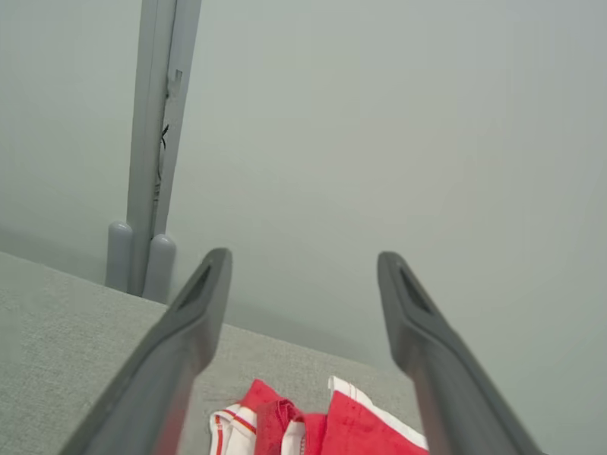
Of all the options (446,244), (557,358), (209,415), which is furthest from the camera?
(557,358)

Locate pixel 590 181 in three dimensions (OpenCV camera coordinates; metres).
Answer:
(0.390, -0.062, 0.496)

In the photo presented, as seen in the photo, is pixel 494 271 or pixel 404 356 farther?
pixel 494 271

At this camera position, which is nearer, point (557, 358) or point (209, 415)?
point (209, 415)

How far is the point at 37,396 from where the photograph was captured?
25.5 cm

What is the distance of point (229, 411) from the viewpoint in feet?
0.946

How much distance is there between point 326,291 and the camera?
625 millimetres

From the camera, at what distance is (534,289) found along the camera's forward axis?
1.922 ft

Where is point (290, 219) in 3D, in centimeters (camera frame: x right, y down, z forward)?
(-1.9, -1.3, 56.5)

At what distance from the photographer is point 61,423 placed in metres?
0.246

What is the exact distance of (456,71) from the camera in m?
0.448

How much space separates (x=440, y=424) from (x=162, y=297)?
0.658 m

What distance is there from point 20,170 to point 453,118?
62.0cm

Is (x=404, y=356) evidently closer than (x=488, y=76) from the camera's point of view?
Yes

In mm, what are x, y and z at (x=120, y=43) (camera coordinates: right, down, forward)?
(-224, -226, 467)

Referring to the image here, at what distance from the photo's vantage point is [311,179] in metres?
0.531

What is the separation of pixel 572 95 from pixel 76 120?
25.23 inches

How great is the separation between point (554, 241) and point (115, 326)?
58.4 cm

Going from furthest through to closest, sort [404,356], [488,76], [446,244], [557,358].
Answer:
[557,358] → [446,244] → [488,76] → [404,356]

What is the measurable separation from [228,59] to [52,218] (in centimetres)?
38.6

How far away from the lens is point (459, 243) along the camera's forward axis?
1.833 feet

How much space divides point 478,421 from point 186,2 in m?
0.505

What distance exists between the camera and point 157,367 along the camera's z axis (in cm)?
7.1
